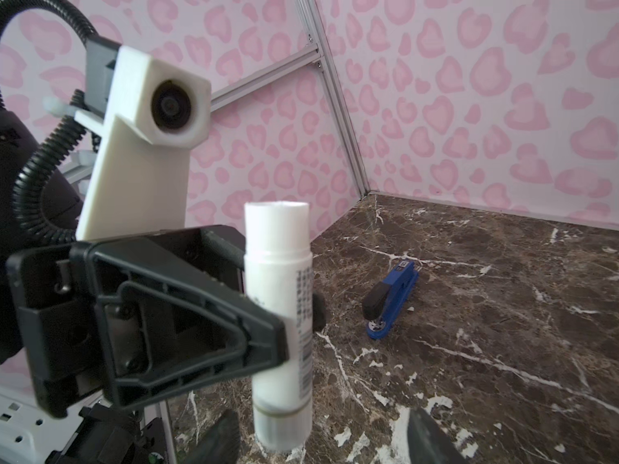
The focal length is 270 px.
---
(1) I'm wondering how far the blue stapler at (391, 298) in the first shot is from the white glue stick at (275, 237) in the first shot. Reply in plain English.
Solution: I get 40.9 cm.
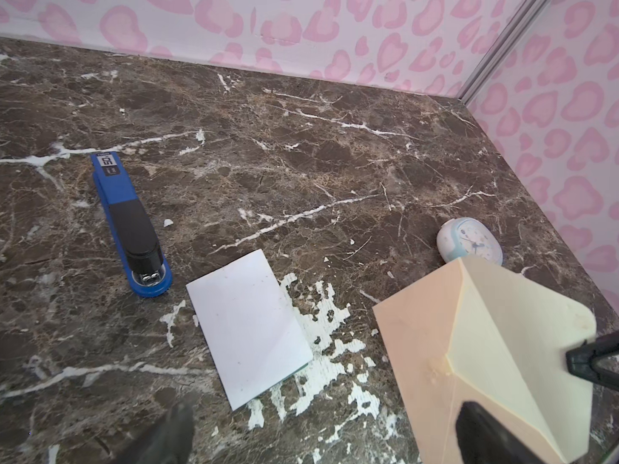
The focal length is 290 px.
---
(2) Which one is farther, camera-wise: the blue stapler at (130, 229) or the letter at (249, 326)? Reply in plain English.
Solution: The letter, by depth.
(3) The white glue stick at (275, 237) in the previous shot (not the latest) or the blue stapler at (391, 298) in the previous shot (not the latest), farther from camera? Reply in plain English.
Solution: The blue stapler, it's more distant.
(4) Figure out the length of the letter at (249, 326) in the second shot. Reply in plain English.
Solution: 12.5 cm.
